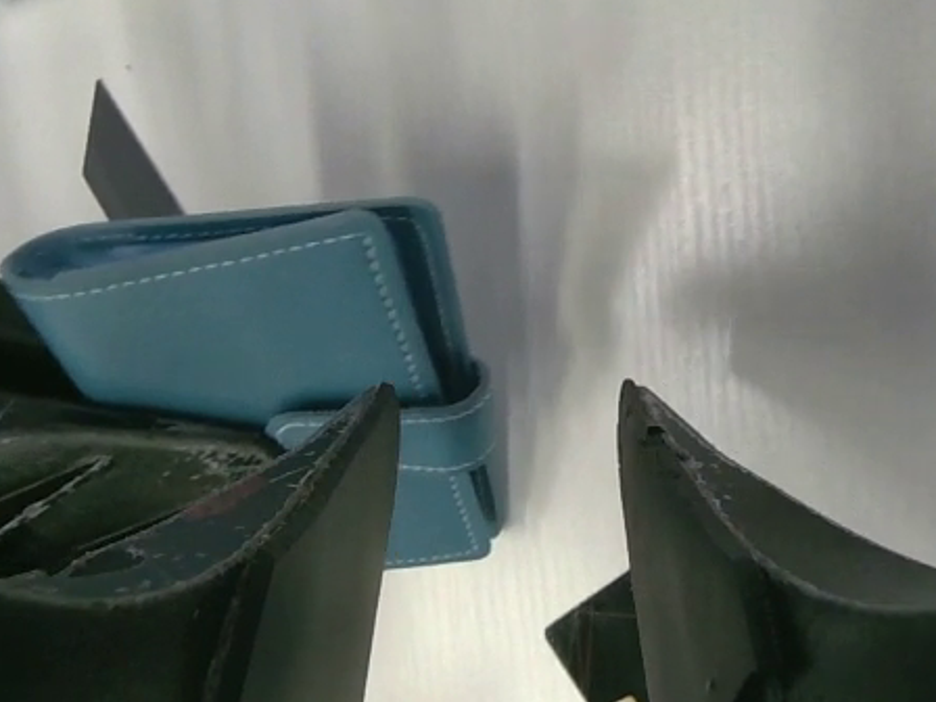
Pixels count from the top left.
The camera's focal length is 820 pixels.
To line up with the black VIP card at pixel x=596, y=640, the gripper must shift right.
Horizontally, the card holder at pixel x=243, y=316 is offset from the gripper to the left.
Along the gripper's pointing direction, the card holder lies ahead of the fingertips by 0.012 meters.
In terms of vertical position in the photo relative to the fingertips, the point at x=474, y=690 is further down.
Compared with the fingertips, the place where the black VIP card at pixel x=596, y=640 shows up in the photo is lower.
